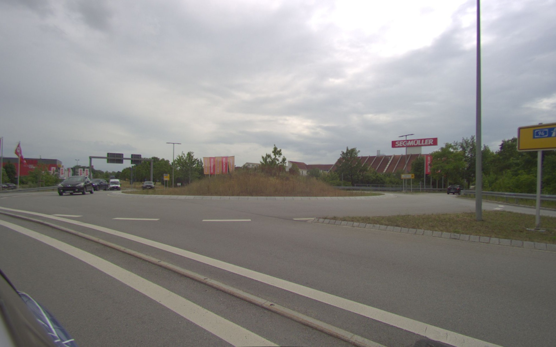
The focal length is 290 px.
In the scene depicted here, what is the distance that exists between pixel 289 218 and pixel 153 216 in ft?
15.8

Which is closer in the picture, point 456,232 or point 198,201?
point 456,232

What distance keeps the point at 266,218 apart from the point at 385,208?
6.94 metres

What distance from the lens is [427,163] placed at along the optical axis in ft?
206

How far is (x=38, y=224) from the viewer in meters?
8.18

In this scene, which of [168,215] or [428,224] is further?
[168,215]

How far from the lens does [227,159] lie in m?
66.6

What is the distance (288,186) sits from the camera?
22481 millimetres

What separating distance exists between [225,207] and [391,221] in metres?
7.03

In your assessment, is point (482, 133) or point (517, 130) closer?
point (517, 130)

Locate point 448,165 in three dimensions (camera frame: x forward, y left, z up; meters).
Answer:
(58.76, -35.50, 1.34)

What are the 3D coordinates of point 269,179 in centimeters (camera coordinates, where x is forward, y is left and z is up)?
(2411, 37, -57)

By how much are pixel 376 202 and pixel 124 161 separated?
58025 mm

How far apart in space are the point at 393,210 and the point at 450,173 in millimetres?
55934

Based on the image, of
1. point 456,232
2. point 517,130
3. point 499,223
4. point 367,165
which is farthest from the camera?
point 367,165

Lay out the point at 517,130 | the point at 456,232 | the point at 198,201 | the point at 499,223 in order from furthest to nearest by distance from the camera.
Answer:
1. the point at 198,201
2. the point at 499,223
3. the point at 517,130
4. the point at 456,232

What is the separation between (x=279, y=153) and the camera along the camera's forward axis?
203 feet

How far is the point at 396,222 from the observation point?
868 centimetres

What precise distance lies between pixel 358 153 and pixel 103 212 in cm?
5804

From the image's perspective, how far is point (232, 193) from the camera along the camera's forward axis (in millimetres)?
20895

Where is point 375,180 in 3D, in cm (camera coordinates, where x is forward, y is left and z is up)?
(5967, -2101, -157)

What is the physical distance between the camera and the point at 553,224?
9103mm

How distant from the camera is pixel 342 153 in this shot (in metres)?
63.3
